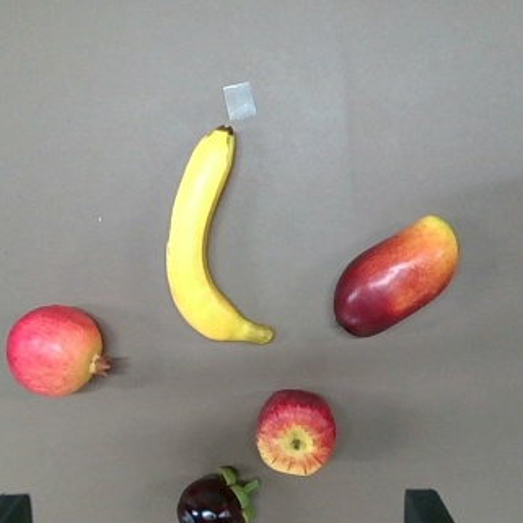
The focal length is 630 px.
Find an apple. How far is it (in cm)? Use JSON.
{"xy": [294, 432], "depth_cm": 51.5}
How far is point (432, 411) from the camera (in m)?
0.567
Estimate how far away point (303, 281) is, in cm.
56.2
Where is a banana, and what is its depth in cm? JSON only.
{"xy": [189, 238], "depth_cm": 53.1}
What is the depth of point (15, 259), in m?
0.571
